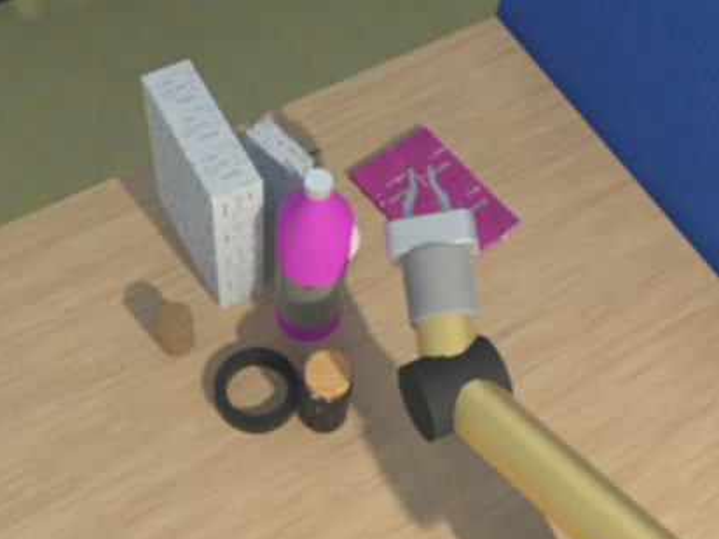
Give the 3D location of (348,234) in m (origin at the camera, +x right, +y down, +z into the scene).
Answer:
(-0.013, -0.039, 1.191)

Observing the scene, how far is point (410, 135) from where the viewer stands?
1.542 metres

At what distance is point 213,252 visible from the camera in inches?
50.27

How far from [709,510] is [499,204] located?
0.489 metres

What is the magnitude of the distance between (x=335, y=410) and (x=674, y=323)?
0.499 metres

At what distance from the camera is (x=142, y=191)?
1475 millimetres

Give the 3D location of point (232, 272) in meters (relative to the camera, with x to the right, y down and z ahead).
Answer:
(-0.157, 0.004, 1.329)

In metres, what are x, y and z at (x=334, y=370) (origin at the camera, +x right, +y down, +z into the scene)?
(-0.029, 0.116, 1.225)

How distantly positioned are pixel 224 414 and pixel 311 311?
163mm

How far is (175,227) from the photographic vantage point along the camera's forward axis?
4.760 feet

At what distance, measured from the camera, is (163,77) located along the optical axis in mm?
1243

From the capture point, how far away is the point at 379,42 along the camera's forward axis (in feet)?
9.053

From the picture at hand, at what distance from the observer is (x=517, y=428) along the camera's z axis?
1.016 meters

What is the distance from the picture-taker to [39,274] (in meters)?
1.400

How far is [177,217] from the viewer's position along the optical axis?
140.6 centimetres

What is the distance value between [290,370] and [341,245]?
223 mm
